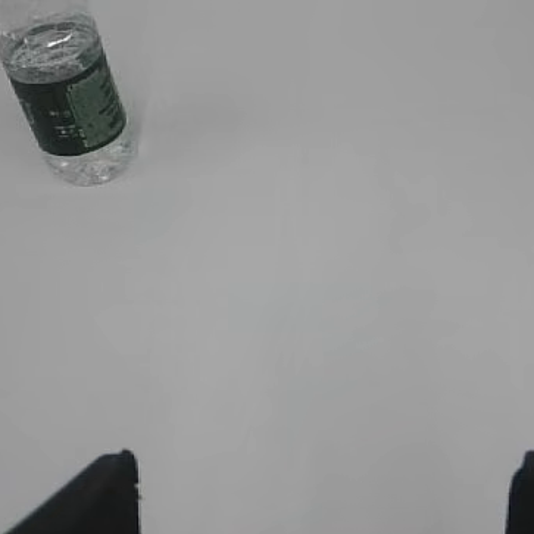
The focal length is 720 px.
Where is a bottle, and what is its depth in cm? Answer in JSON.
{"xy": [49, 44], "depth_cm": 41.7}
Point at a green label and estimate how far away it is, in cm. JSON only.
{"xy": [75, 116], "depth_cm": 44.6}
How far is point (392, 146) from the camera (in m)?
0.504
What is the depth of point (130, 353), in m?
0.404
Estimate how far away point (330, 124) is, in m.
0.521
